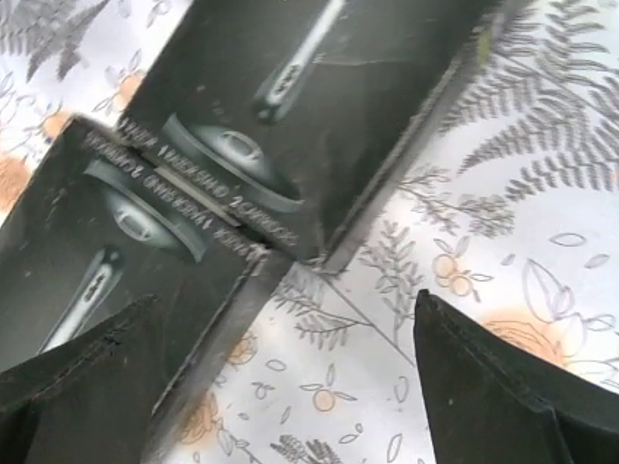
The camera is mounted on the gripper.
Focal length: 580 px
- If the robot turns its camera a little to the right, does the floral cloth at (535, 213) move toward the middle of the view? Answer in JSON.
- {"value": "yes"}
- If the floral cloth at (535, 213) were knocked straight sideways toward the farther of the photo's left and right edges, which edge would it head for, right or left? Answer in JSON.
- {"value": "left"}
